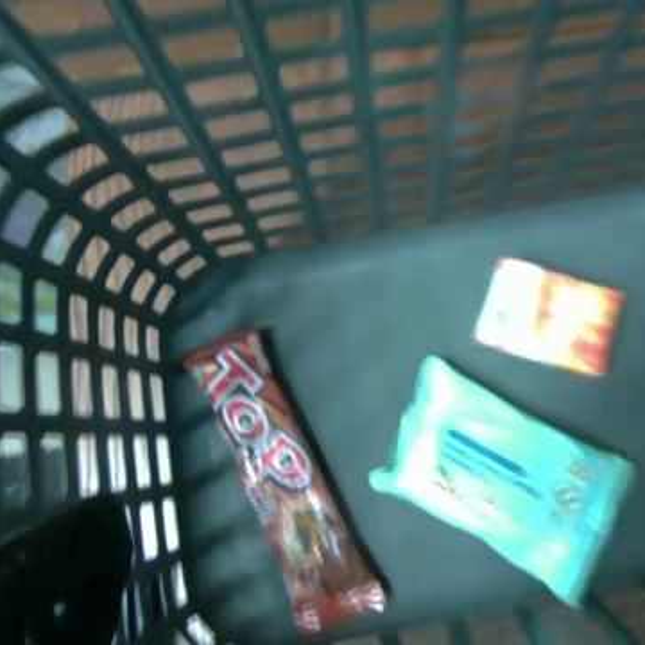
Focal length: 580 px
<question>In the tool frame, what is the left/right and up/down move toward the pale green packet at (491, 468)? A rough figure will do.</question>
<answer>right: 5 centimeters; down: 14 centimeters</answer>
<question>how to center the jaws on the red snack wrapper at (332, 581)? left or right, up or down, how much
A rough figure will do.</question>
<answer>left: 4 centimeters; down: 20 centimeters</answer>
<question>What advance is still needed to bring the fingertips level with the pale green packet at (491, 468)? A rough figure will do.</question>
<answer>18 centimeters</answer>
